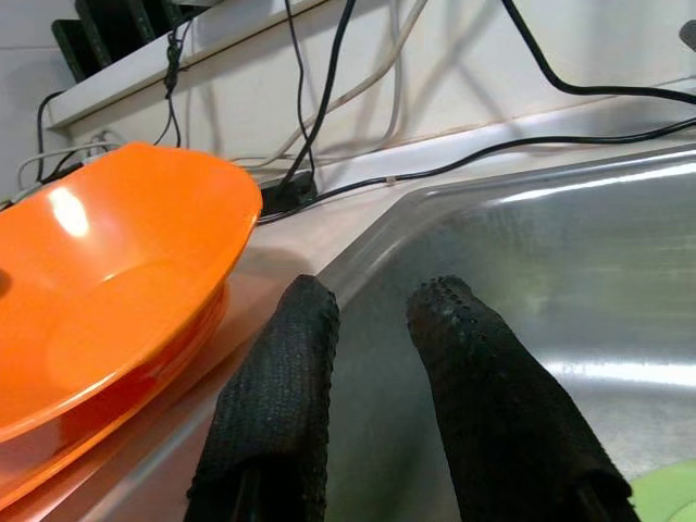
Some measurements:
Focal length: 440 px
3D dist the spot at pixel x=472, y=241 to the spot at pixel x=396, y=272 (m):
0.076
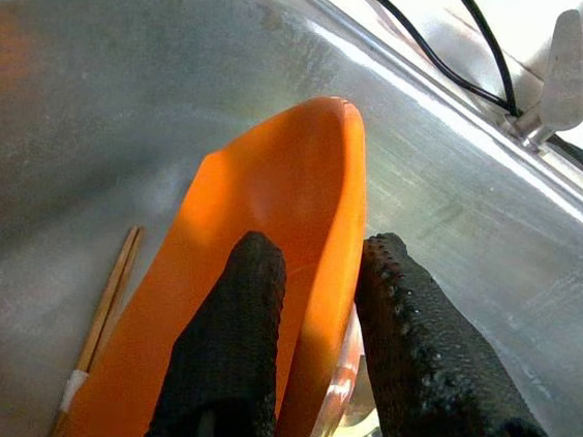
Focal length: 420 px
3D dist the spot at pixel x=535, y=75 to the spot at pixel x=85, y=280 (m):
0.396
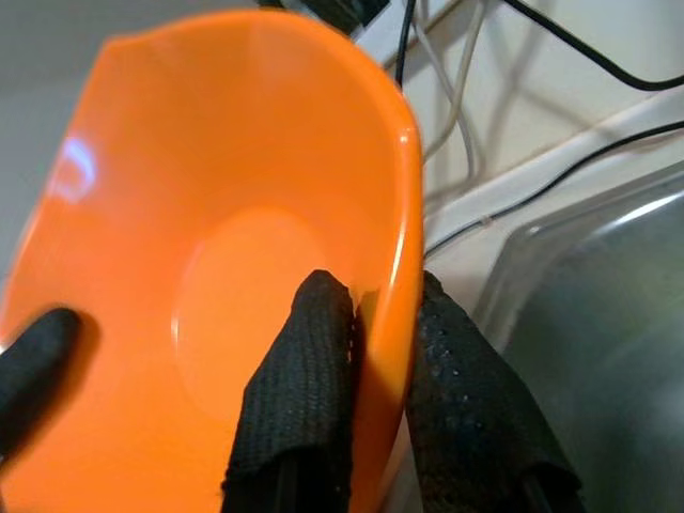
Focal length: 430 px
3D dist the spot at pixel x=354, y=425 to the spot at pixel x=464, y=330 (m):
0.025
